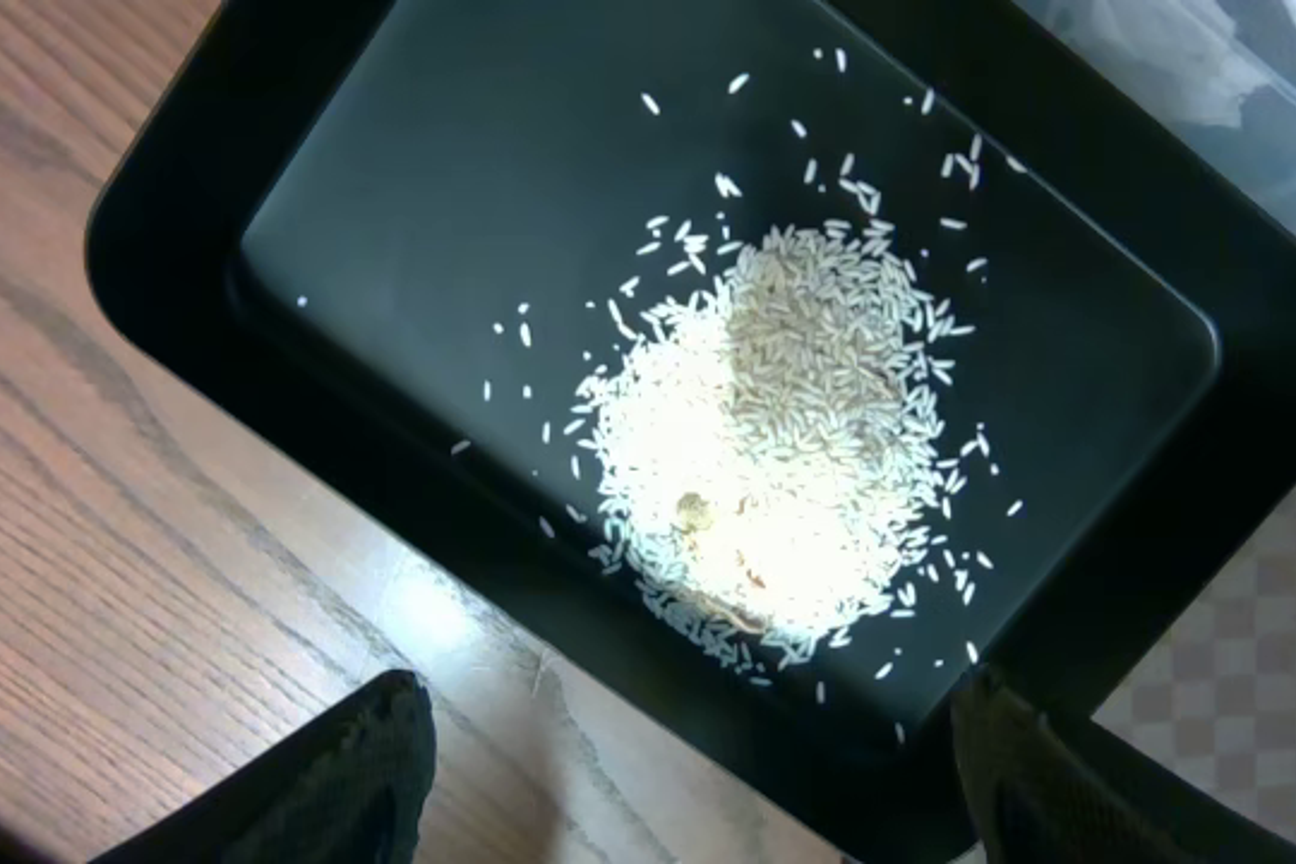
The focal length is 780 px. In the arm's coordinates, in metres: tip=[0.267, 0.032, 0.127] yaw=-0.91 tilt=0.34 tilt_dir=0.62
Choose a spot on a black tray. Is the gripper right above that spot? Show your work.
Black tray: pixel (358, 195)
Going straight down, the gripper lands at: (678, 497)
Error right in the picture ≈ -0.091 m
Error up in the picture ≈ 0.085 m
Picture right, in the arm's axes = (cos(yaw), sin(yaw)) = (cos(-0.91), sin(-0.91)) = (0.614, -0.790)
Picture up, in the arm's axes = (-sin(yaw), cos(yaw)) = (0.790, 0.614)
Move = error right · picture right + error up · picture up = -0.091 · (0.614, -0.790) + 0.085 · (0.790, 0.614) = (0.011, 0.124) m
Goal = tip + move = (0.267, 0.032) + (0.011, 0.124) = (0.278, 0.156) m
Length of the move = √(0.011² + 0.124²) = 0.124 m
Lined up (within 0.02 m)? 0.124 ≥ 0.02, so no
